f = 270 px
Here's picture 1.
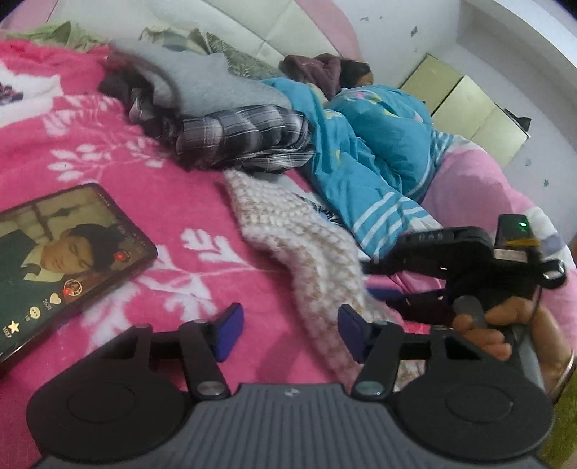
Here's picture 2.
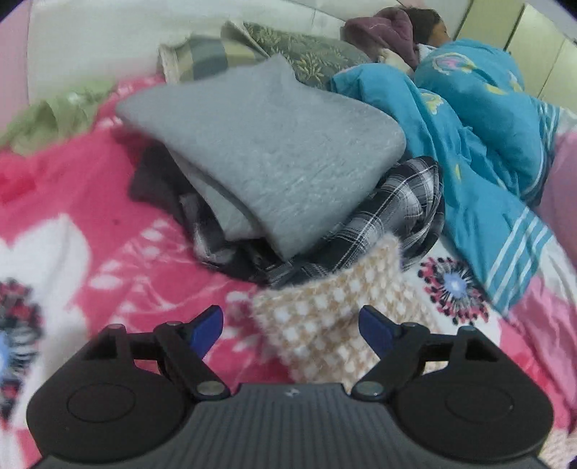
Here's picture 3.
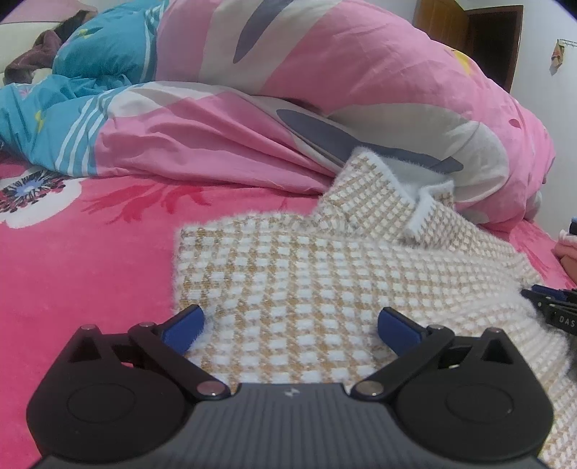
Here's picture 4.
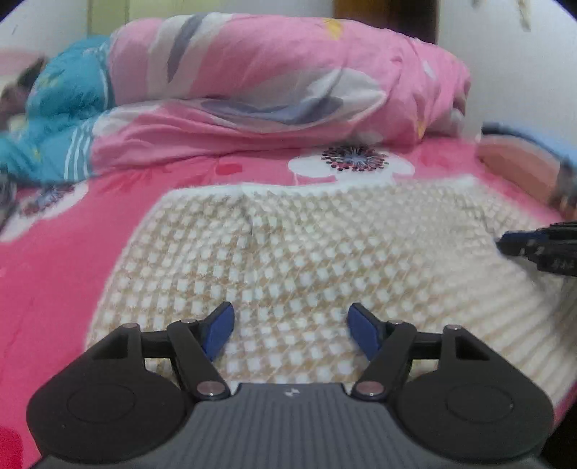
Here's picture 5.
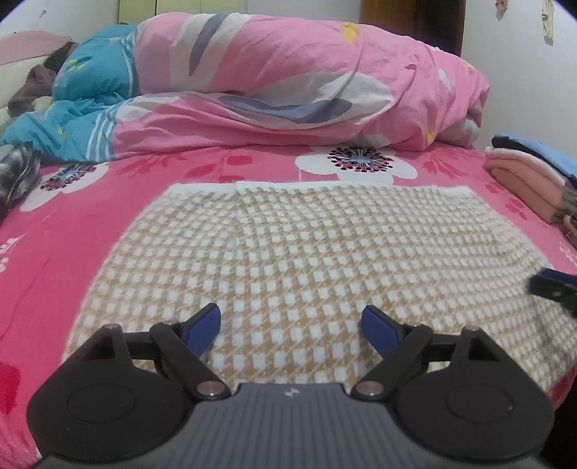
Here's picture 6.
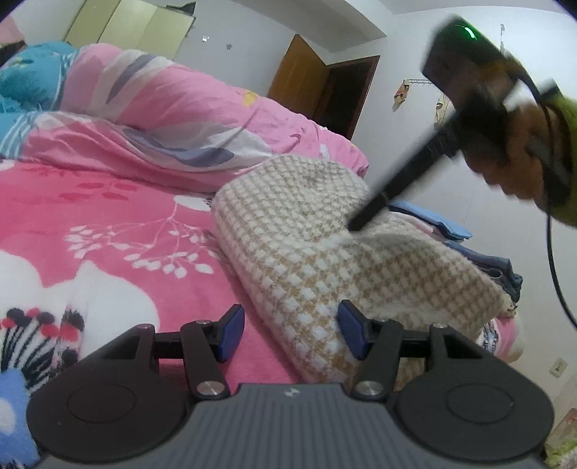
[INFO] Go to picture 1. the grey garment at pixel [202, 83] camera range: 25.5 cm
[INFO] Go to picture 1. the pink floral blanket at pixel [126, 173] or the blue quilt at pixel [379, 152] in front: the pink floral blanket
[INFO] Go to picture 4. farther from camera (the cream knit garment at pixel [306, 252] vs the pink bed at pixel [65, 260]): the pink bed
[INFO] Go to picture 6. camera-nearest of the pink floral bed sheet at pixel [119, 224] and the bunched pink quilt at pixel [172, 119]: the pink floral bed sheet
